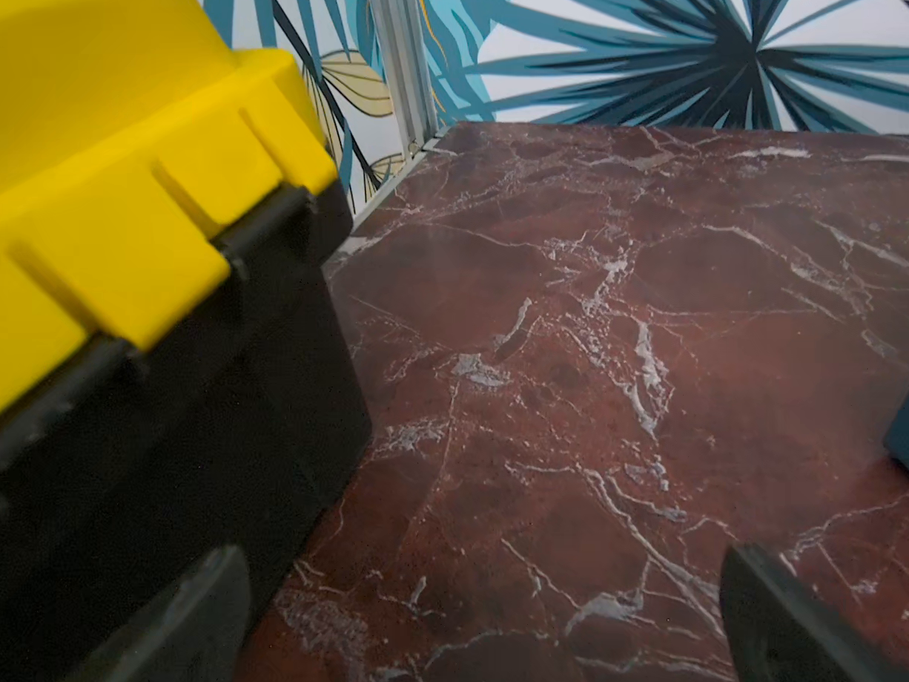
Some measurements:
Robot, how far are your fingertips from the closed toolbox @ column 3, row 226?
9.9 centimetres
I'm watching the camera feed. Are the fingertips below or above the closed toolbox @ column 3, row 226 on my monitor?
below
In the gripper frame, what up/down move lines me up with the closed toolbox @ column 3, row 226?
up 5.9 centimetres
